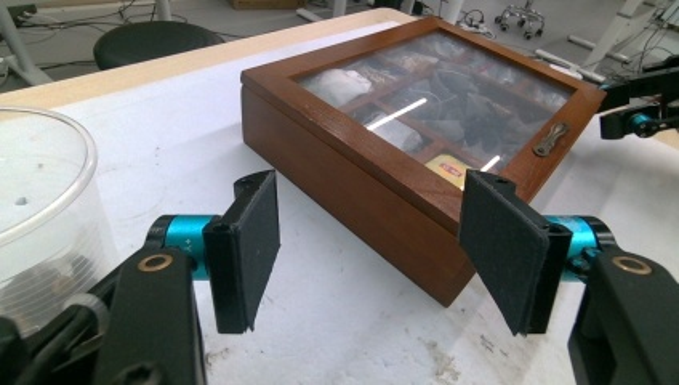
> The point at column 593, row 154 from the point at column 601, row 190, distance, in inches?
2.4 inches
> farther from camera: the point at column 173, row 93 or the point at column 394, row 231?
the point at column 173, row 93
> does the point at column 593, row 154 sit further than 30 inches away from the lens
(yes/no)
no
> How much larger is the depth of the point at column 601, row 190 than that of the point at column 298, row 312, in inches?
4.9 inches
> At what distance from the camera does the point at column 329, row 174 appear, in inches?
8.6 inches
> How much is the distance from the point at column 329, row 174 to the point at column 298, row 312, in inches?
3.3 inches
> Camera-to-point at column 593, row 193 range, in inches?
12.0 inches
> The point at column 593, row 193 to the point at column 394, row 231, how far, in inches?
8.7 inches
